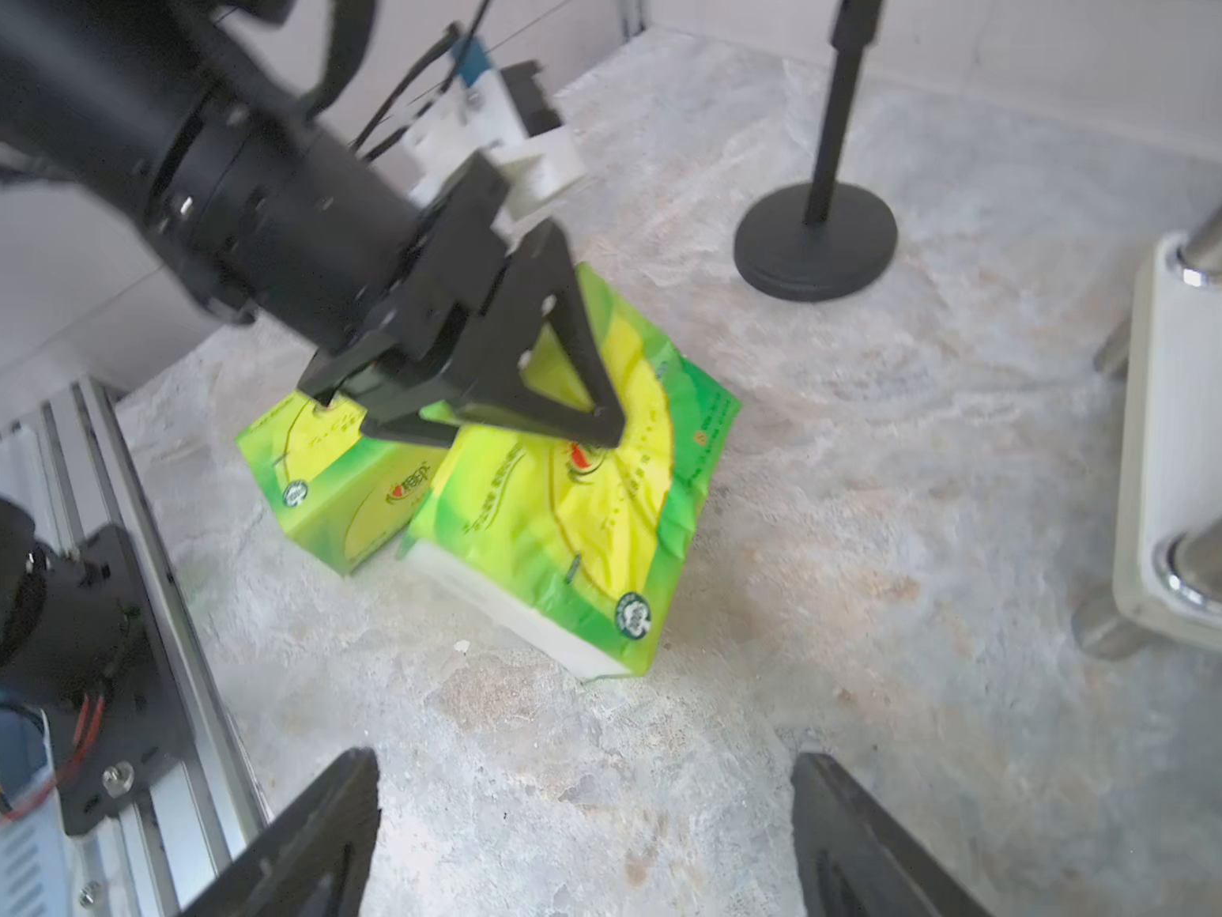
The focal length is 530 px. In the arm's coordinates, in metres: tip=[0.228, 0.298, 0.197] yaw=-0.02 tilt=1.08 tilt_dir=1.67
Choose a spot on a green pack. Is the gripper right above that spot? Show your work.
Green pack: pixel (586, 534)
Spot straight below the gripper: (668, 831)
Error right in the image ≈ -0.015 m
Error up in the image ≈ 0.083 m
Image right, in the arm's axes = (cos(yaw), sin(yaw)) = (cos(-0.02), sin(-0.02)) = (1.000, -0.020)
Image up, in the arm's axes = (-sin(yaw), cos(yaw)) = (0.020, 1.000)
Move = error right × image right + error up × image up = -0.015 × (1.000, -0.020) + 0.083 × (0.020, 1.000) = (-0.013, 0.083) m
Goal = tip + move = (0.228, 0.298) + (-0.013, 0.083) = (0.215, 0.381) m
Length of the move = √((-0.013)² + 0.083²) = 0.084 m
Lined up (within 0.02 m)? 0.084 ≥ 0.02, so no
